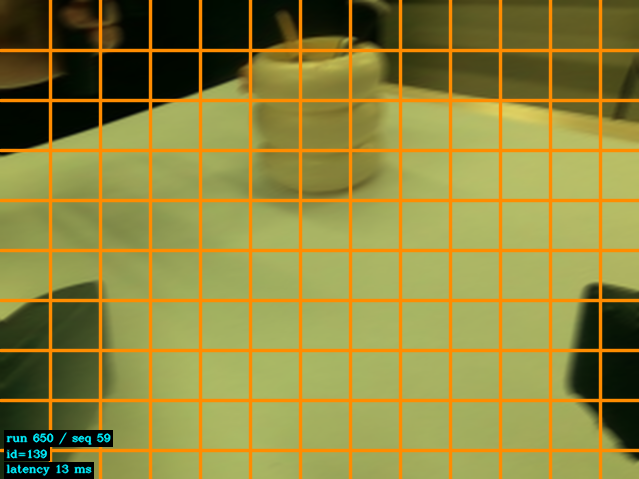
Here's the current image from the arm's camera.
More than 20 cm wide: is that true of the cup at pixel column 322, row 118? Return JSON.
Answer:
{"answer": false}
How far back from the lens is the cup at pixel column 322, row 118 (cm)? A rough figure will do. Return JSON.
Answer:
{"answer_cm": 34}
